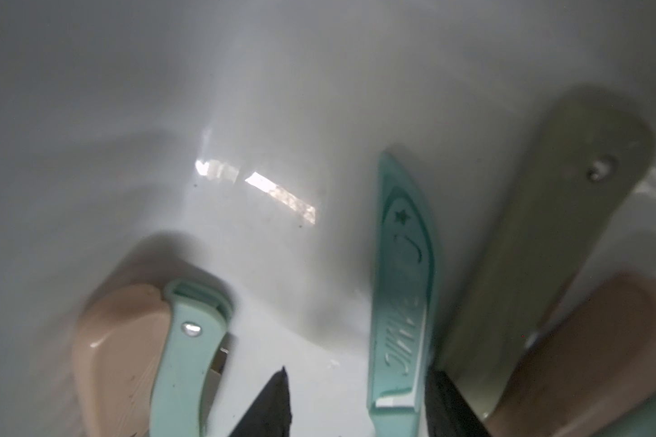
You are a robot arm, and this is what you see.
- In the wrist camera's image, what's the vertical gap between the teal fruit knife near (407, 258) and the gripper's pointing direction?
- 4.4 cm up
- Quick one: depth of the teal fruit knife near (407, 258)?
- About 7.8 cm
